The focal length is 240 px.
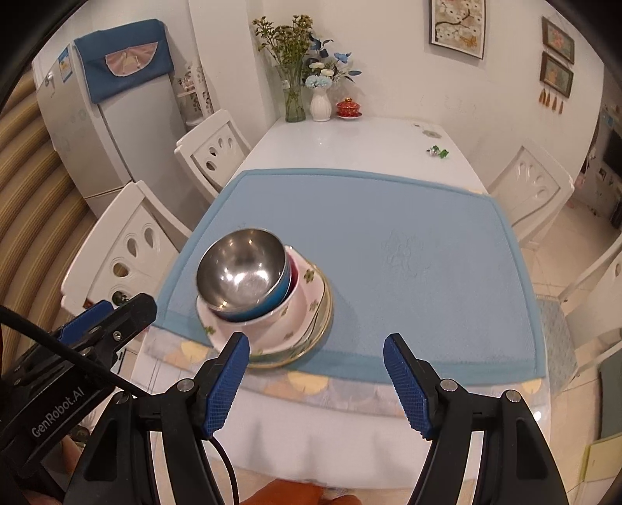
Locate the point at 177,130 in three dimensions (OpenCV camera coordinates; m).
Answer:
(-0.734, -0.788, 0.980)

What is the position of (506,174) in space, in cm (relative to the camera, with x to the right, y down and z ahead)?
(82.6, -43.0, 70.9)

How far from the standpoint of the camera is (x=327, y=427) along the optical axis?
271mm

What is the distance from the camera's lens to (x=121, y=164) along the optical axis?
2.296 feet

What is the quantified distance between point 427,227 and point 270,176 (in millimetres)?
421

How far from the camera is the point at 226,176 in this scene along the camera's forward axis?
730mm

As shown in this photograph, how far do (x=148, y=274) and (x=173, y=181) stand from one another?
87.8 cm

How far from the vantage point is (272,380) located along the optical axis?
314 mm

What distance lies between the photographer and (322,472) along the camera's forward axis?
0.767ft

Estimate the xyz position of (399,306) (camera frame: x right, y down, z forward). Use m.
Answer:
(0.137, 0.050, 0.364)

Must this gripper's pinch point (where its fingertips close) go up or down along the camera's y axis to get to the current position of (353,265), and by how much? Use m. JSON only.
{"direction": "up", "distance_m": 0.053}

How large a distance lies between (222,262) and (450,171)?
0.706m

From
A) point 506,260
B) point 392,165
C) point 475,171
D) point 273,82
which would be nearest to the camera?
point 506,260

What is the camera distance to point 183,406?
0.209 feet

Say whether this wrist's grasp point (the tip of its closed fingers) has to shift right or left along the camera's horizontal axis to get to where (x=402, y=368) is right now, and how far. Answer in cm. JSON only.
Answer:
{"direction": "right", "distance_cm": 3.7}

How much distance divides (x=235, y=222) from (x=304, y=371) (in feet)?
1.166

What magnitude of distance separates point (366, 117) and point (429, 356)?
1034 millimetres

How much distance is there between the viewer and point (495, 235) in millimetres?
432

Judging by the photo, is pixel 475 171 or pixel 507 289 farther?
pixel 475 171

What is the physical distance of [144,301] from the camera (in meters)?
0.103

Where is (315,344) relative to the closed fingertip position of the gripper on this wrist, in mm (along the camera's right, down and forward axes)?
(3, 56, 183)

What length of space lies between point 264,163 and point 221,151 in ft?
0.624

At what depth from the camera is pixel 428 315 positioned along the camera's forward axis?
34.9 cm

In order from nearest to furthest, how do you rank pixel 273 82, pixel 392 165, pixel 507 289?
pixel 507 289 → pixel 392 165 → pixel 273 82

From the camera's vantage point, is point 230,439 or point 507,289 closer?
point 230,439

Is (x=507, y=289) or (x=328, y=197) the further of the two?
(x=328, y=197)

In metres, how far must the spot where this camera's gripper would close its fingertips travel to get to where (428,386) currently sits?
0.069
